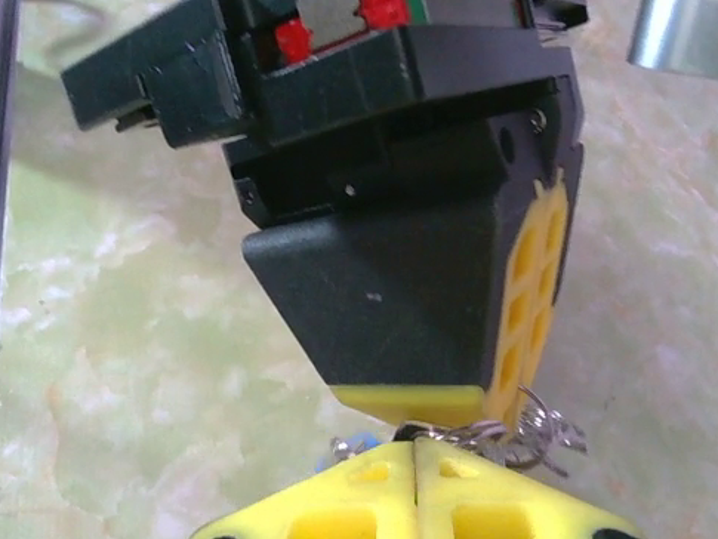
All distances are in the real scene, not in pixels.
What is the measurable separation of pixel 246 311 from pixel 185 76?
0.261 m

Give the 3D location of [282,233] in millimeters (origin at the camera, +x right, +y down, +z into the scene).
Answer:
(-15, -7, 116)

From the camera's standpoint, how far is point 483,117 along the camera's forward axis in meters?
0.091

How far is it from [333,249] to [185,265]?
9.85 inches

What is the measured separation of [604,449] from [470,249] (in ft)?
0.998

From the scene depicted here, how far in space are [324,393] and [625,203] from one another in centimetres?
29.5

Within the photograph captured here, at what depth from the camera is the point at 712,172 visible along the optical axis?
0.501 metres

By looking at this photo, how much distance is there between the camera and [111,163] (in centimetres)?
36.0

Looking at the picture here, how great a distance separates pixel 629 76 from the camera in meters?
0.544

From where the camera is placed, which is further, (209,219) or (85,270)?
(209,219)

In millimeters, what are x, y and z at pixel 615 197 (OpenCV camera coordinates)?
(208, -58, 452)

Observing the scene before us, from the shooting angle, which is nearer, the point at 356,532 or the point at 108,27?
the point at 356,532

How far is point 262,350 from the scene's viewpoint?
32.5 centimetres

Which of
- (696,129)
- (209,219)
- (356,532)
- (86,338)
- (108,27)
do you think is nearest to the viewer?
(356,532)

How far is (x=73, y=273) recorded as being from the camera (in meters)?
0.321

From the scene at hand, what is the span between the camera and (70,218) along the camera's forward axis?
1.104ft

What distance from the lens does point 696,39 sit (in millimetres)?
67

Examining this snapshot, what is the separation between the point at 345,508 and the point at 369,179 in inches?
2.17

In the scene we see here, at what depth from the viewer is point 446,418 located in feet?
0.366

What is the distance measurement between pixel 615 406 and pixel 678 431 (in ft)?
0.154

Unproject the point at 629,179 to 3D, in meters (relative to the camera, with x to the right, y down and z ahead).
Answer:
(0.229, -0.076, 0.468)

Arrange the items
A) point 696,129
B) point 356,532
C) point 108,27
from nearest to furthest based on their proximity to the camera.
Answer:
point 356,532
point 108,27
point 696,129

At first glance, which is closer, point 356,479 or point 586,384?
point 356,479
